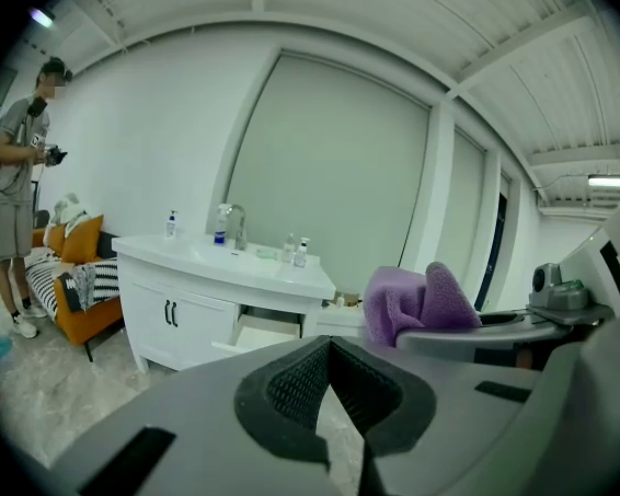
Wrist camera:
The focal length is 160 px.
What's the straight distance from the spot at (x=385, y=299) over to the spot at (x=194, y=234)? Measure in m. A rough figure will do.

Roughly 1.18 m

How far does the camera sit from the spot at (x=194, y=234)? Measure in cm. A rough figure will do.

Roughly 97 cm

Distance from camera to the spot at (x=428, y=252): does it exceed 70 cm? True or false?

True

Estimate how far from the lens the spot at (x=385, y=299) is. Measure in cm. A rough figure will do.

Roughly 11 cm

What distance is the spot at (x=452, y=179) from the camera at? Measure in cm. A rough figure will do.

Roughly 130 cm

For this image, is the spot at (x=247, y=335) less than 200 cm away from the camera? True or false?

True

